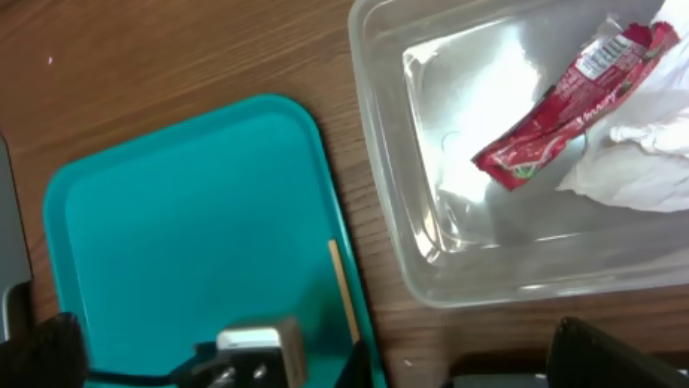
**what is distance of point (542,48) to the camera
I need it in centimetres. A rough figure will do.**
34 cm

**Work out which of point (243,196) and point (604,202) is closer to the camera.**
point (604,202)

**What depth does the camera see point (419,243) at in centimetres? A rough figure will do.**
38 cm

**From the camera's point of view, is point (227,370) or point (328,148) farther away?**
point (328,148)

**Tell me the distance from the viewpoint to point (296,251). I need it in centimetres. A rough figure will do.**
40 cm

